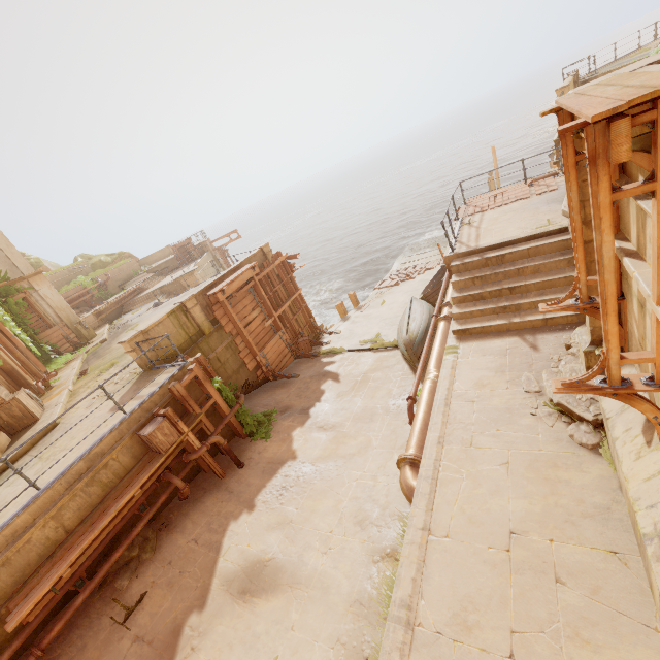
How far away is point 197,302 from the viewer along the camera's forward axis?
1216cm

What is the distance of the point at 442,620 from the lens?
3.99 metres

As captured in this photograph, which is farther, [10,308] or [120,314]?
[120,314]

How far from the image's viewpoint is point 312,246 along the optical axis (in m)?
58.2

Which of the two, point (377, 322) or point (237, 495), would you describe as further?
point (377, 322)

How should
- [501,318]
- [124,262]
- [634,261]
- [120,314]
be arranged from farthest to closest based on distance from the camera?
[124,262]
[120,314]
[501,318]
[634,261]

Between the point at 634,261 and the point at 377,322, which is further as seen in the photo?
the point at 377,322

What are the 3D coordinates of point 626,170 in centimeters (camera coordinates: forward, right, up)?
(378, 340, 182)

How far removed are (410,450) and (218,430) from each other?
5520 millimetres

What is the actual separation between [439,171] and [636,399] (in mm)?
78735

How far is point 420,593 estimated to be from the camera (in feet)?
14.1

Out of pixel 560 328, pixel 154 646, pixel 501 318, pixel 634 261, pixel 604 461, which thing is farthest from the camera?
pixel 501 318

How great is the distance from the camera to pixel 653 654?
10.3ft

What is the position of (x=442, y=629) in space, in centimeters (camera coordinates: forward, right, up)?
(392, 134, -356)

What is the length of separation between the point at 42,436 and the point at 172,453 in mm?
4109

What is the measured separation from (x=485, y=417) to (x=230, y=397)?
7144mm

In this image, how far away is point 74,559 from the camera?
20.2ft

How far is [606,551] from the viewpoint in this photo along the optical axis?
154 inches

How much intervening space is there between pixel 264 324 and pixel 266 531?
8830 mm

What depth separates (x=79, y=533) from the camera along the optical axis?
6.65 metres

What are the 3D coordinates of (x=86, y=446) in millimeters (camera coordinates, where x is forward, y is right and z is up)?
(7594, -5612, -2670)

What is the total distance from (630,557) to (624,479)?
2.75ft

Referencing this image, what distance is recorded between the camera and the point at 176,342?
11391mm
